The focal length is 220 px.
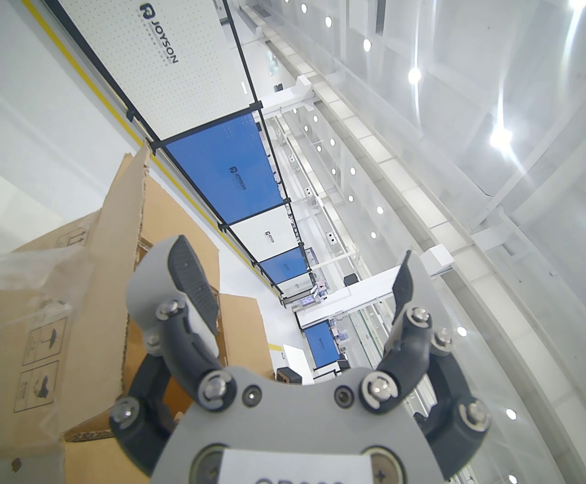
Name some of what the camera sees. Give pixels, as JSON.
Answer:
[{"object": "box", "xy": [68, 293]}]

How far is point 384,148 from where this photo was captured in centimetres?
587.8

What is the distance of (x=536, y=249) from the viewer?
11.343 feet

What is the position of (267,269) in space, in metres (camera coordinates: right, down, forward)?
(-0.724, 0.641, 5.137)

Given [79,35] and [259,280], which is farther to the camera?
[259,280]

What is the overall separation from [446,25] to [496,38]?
0.999 m

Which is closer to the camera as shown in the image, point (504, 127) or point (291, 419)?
point (291, 419)

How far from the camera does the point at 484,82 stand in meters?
3.310

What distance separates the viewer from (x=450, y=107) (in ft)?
13.330

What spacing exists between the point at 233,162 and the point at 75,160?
160.8cm

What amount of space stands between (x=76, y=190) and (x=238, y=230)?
2.626 meters

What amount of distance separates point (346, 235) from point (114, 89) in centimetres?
654.1

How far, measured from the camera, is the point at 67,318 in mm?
183

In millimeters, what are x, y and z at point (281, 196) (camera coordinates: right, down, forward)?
(-268, -708, 3410)

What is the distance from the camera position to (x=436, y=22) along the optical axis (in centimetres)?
353.5

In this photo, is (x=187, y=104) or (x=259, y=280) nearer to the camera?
(x=187, y=104)

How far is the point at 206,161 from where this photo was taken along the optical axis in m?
2.522

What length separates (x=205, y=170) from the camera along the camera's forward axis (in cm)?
261.5
